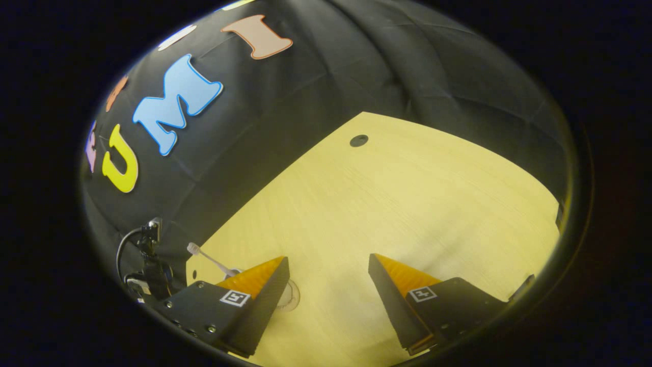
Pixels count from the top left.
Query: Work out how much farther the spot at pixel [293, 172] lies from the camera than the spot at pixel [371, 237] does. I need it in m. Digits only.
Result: 0.250
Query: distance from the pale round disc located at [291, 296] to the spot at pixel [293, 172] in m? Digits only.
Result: 0.385
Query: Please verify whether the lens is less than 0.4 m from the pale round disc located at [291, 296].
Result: yes
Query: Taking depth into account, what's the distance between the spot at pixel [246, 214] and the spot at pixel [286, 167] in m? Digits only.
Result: 0.235
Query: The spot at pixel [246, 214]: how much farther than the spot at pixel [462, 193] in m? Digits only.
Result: 0.273
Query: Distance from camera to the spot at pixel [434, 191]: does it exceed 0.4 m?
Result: no
